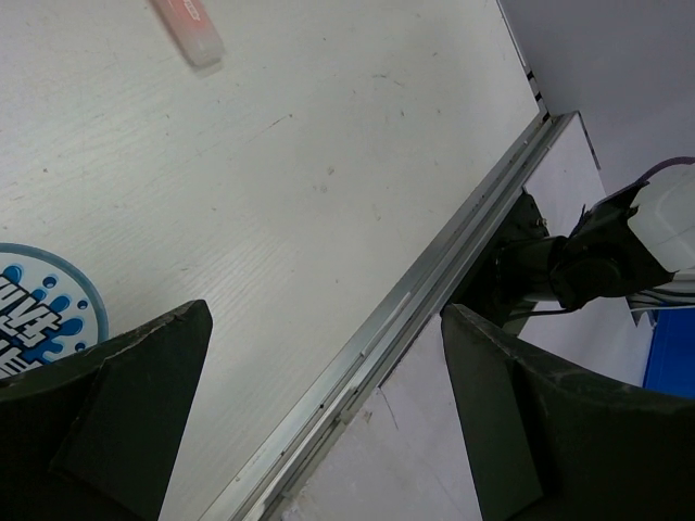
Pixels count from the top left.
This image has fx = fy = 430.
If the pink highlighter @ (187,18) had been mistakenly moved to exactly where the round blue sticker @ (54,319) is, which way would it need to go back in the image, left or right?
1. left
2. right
2.
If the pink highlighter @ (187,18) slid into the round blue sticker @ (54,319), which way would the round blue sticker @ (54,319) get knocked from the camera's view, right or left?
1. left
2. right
1.
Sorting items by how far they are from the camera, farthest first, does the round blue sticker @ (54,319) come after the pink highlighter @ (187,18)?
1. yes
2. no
1.
